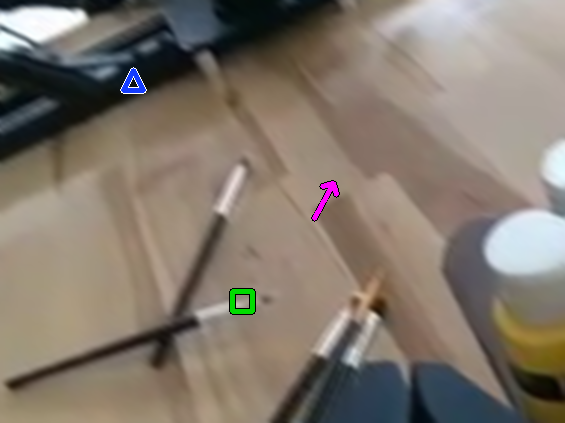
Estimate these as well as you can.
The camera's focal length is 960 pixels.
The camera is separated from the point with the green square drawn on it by 45.7 centimetres.
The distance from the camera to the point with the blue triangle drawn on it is 67.5 centimetres.
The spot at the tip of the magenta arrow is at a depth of 50.9 centimetres.
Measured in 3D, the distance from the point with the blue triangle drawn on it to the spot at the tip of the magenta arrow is 22.5 centimetres.
